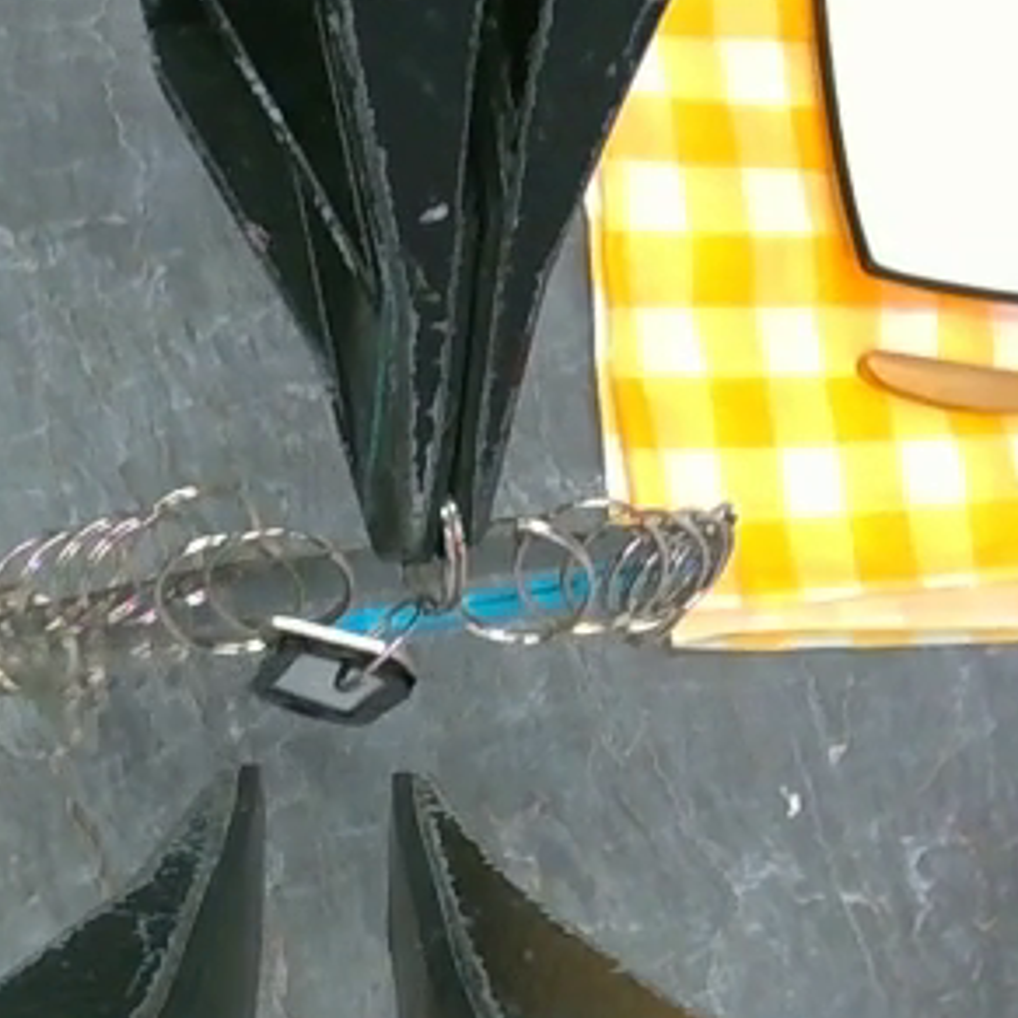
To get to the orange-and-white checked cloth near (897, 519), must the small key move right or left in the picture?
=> right
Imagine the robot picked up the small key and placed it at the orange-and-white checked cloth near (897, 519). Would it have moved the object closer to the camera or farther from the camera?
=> farther
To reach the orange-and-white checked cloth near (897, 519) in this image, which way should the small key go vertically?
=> up
